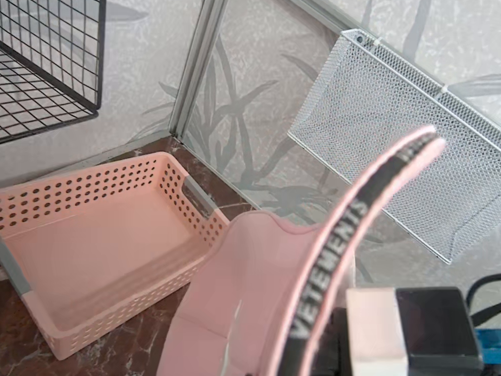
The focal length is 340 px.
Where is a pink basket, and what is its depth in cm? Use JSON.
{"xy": [103, 237], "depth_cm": 54.0}
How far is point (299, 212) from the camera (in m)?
0.796
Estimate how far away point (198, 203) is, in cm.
60.1
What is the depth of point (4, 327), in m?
0.411
